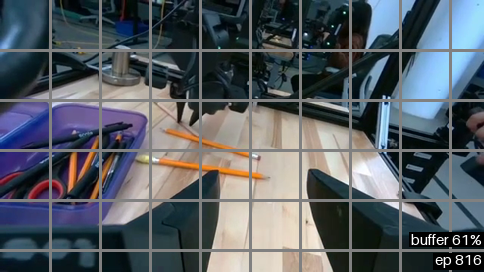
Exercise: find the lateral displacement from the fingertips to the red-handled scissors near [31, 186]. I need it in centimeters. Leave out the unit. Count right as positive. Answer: -24.7
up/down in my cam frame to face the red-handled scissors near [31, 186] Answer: down
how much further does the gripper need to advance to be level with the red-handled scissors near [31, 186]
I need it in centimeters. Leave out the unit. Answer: 13.9
